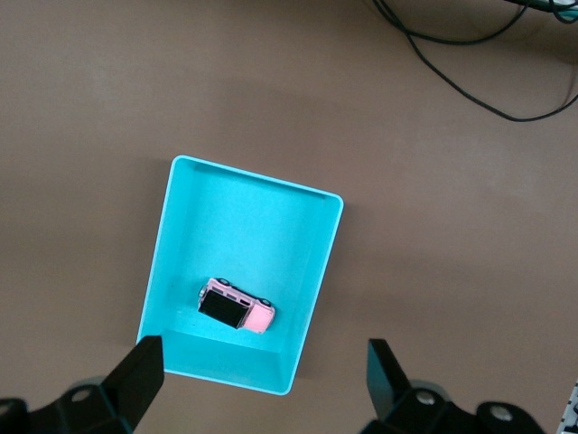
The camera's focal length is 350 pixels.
x, y, z in cm of the pink jeep toy relative to the camera (x right, y down, z forward)?
Answer: [-10.7, 13.2, 55.1]
